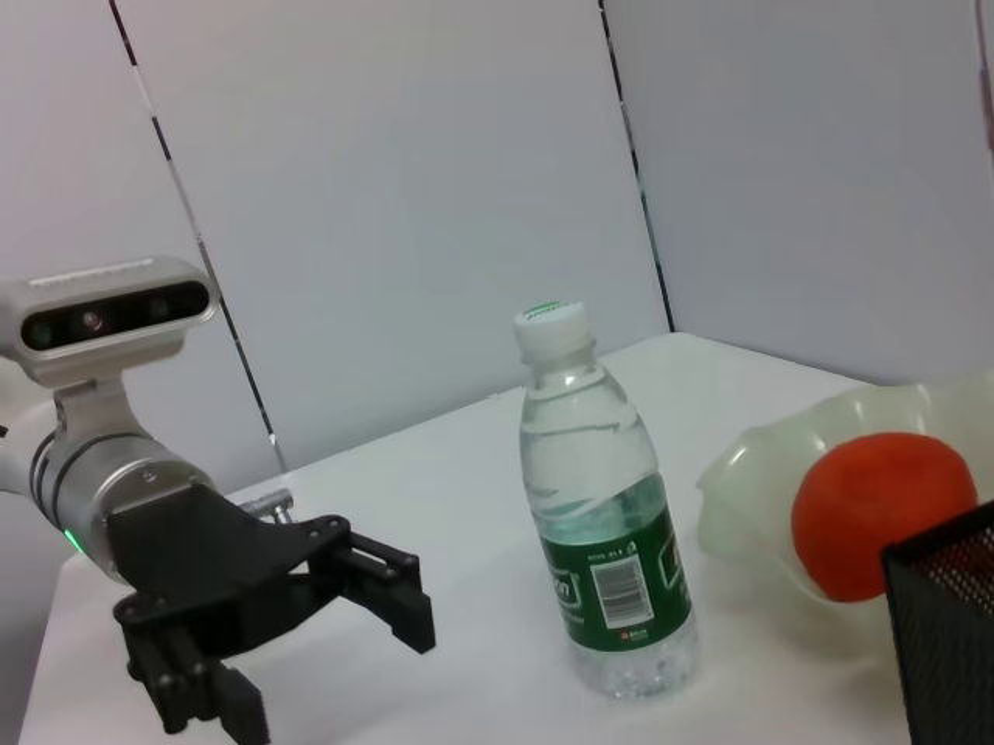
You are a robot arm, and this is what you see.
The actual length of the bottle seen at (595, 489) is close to 0.180 m.
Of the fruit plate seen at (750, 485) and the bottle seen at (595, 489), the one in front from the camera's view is the bottle.
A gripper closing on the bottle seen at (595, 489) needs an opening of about 0.057 m.
